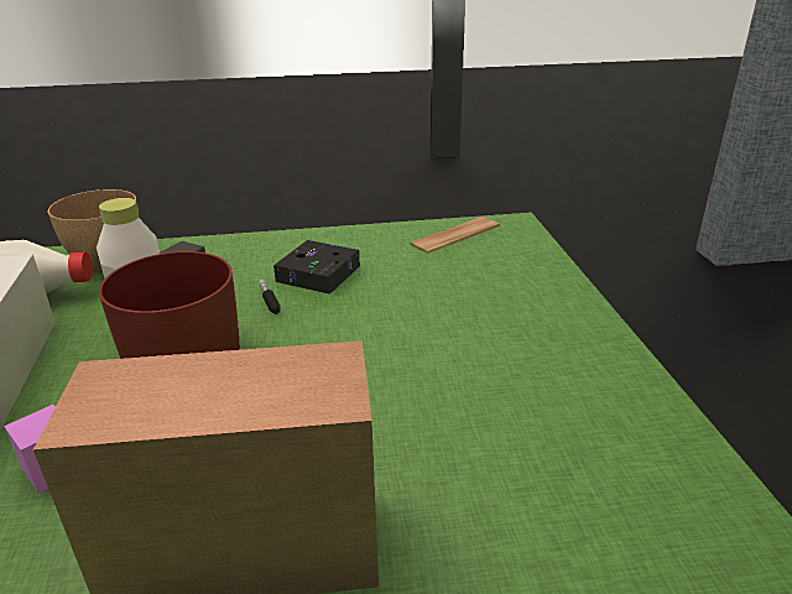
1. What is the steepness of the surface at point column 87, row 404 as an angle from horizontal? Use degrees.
0
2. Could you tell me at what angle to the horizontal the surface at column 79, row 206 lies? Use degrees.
86
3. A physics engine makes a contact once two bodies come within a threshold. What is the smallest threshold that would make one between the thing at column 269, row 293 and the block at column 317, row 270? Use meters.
0.013
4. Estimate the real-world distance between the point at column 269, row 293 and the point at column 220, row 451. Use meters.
0.346
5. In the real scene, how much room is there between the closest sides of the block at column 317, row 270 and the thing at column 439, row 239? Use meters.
0.077
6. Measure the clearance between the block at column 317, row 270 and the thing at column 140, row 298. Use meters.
0.104
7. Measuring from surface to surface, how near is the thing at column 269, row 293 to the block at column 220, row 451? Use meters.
0.237
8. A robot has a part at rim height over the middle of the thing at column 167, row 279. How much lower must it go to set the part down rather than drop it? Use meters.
0.074
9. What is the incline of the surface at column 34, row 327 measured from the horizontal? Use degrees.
90
